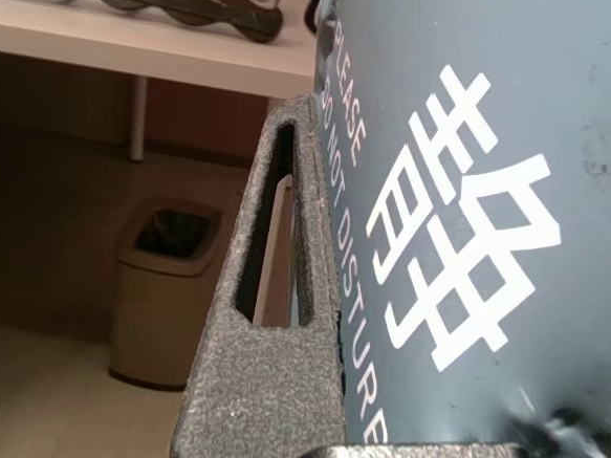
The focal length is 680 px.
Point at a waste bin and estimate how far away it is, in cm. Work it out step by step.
Location: (168, 247)
Edges: (138, 383), (181, 199)
Span in pixels = √((181 − 138)² + (383 − 199)²) = 189 px
Real span ≈ 35.7 cm
Distance from the camera = focal length × real span ÷ span in pixels = 680 × 35.7 ÷ 189 = 128.4 cm
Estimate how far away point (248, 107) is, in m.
2.073
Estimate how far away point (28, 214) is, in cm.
175.1
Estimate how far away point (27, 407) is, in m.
1.197
